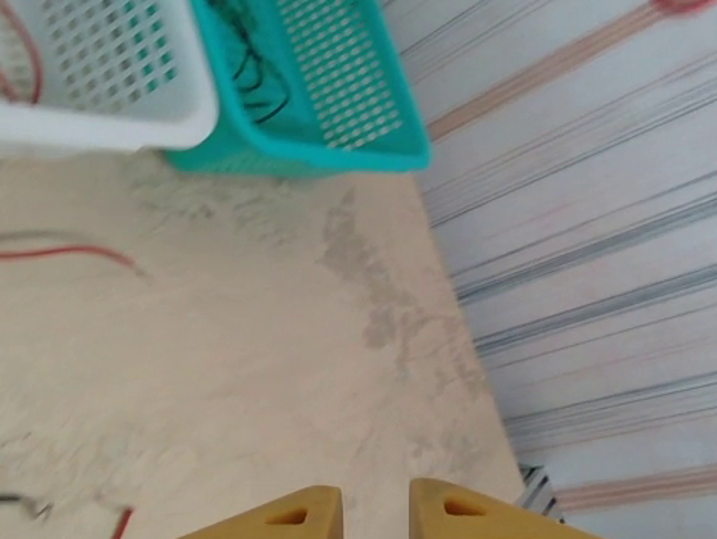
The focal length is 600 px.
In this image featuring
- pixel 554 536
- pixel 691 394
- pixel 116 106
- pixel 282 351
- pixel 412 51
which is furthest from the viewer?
pixel 412 51

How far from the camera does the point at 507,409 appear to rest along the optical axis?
0.801m

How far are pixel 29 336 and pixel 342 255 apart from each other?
31.1cm

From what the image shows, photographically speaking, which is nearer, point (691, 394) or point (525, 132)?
point (691, 394)

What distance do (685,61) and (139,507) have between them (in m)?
0.686

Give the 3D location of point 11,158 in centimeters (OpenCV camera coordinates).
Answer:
(-20.2, -6.5, 34.9)

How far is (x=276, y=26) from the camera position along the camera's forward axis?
2.029 feet

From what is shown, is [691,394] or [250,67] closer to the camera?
[250,67]

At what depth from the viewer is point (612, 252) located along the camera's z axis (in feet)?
2.336

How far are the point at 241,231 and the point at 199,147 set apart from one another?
3.61 inches

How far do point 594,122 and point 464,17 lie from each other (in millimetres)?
222

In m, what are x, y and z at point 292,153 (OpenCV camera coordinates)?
(-0.043, -0.075, 0.390)

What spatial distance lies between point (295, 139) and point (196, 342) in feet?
0.817

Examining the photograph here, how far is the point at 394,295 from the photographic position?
634mm

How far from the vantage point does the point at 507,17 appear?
2.469ft

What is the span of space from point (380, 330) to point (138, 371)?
0.907 feet

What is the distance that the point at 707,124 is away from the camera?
0.648m

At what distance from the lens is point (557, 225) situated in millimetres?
744

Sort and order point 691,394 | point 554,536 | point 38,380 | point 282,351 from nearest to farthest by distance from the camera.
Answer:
point 554,536 < point 38,380 < point 282,351 < point 691,394

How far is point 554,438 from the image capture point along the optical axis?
771mm

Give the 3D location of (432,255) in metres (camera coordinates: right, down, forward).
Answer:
(0.092, -0.017, 0.738)

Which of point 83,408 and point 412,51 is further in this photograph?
point 412,51

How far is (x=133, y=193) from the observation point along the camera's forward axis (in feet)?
1.353
